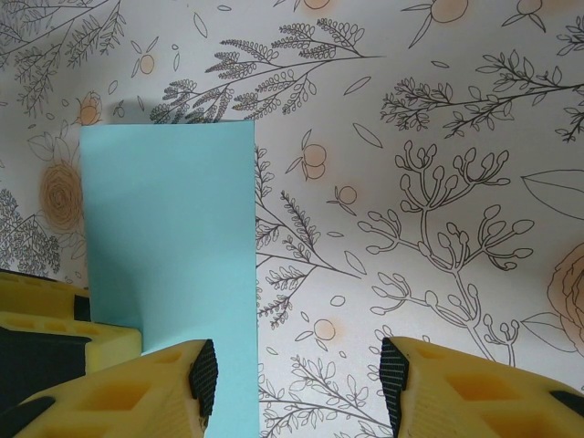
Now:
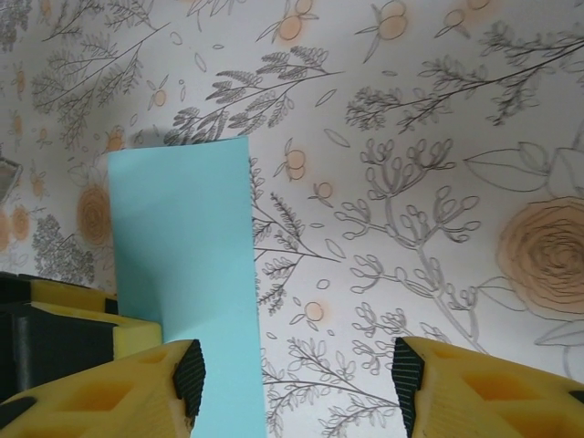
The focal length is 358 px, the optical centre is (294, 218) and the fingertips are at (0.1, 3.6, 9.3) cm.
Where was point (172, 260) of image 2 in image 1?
[156, 258]
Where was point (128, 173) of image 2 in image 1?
[104, 152]
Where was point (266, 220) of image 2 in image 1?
[274, 222]
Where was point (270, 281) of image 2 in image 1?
[274, 291]
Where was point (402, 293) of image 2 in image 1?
[431, 319]
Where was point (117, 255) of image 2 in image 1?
[89, 247]
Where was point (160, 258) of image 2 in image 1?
[142, 255]
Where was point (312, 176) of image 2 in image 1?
[333, 177]
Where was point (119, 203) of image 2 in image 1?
[93, 186]
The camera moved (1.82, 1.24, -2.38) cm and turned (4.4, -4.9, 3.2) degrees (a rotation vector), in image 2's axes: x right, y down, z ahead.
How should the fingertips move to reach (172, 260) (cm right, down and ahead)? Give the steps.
Match in image 1: (156, 258)
Lens distortion: small
Corrected for the turn = (156, 258) rotated by (-4.4, 4.9, -3.2) degrees = (192, 291)
Disparity in y = 291 - 260 = 31 px
Pixels from centre = 291 - 218 = 73 px
Depth = (focal length · move down - pixels from centre · move ahead) / disparity = (358 · 1.24 - 73 · (-2.38)) / 31 = (443.92 - (-173.74)) / 31 = 617.66 / 31 = 19.9 cm
Right of the camera = (x - centre x) · depth / focal length = (172 - 294) · 19.9 / 358 = -6.8 cm
Down from the camera = (y - centre y) · depth / focal length = (260 - 218) · 19.9 / 358 = 2.3 cm
Offset = (right, down, depth) - fingertips = (-6.8, 2.3, 19.9) - (0.1, 3.6, 9.3) = (-6.9, -1.3, 10.6) cm
Between the fingers? no
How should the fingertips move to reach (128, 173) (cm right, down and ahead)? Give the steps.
Match in image 1: (104, 152)
Lens distortion: small
Corrected for the turn = (104, 152) rotated by (-4.4, 4.9, -3.2) degrees = (141, 191)
Disparity in y = 191 - 173 = 18 px
Pixels from centre = 191 - 218 = -27 px
Depth = (focal length · move down - pixels from centre · move ahead) / disparity = (358 · 1.24 - (-27) · (-2.38)) / 18 = (443.92 - 64.26) / 18 = 379.66 / 18 = 21.1 cm
Right of the camera = (x - centre x) · depth / focal length = (128 - 294) · 21.1 / 358 = -9.8 cm
Down from the camera = (y - centre y) · depth / focal length = (173 - 218) · 21.1 / 358 = -2.7 cm
Offset = (right, down, depth) - fingertips = (-9.8, -2.7, 21.1) - (0.1, 3.6, 9.3) = (-9.9, -6.3, 11.8) cm
Between the fingers? no
